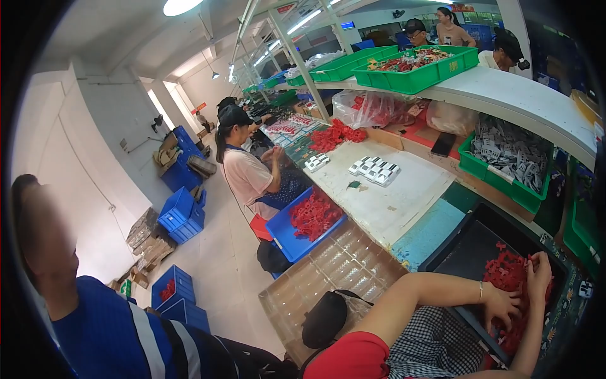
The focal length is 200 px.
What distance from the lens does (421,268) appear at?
405mm

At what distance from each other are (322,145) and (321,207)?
38.8cm

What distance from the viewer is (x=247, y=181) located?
3.496ft

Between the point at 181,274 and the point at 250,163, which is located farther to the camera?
the point at 181,274

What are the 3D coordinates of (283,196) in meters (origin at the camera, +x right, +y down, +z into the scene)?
(-0.181, 0.068, 1.240)

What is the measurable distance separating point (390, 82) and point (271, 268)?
1031mm

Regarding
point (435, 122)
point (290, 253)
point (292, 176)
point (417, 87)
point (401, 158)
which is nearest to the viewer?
point (417, 87)

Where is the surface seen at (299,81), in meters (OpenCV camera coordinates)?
(-0.086, -0.767, 1.286)

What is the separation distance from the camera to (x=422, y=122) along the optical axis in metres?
0.819

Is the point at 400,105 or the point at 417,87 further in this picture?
the point at 400,105

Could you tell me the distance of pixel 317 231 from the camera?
3.429 ft

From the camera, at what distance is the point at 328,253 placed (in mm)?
907

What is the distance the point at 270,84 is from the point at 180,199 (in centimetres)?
190.6

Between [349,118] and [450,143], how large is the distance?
51.4 cm

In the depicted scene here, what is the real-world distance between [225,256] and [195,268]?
0.452 m

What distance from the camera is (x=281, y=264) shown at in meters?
0.959

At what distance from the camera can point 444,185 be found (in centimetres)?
63.0

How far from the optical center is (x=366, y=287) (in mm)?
713

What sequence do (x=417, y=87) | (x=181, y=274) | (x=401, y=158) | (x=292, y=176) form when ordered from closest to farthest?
(x=417, y=87), (x=401, y=158), (x=292, y=176), (x=181, y=274)

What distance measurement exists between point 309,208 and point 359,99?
0.707 metres

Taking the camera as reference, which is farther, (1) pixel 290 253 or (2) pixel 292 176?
(2) pixel 292 176

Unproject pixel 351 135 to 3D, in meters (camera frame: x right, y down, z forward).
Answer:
(0.235, -0.298, 1.101)

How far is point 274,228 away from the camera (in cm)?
115.4
